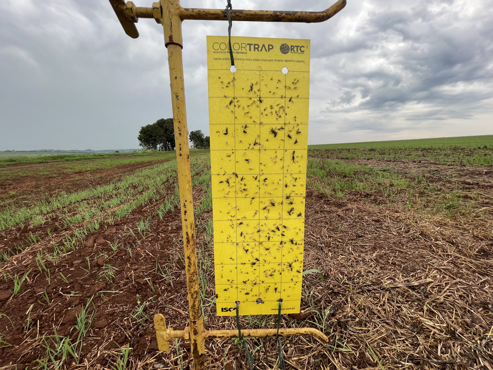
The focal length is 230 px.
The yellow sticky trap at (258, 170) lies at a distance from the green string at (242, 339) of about 19.6 cm.
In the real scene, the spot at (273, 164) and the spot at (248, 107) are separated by 6.5 cm, point to point.
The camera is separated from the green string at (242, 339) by 27.2 cm.
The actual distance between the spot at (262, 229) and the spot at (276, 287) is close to 7.2 cm.
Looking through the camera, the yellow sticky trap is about 25.1 cm away.
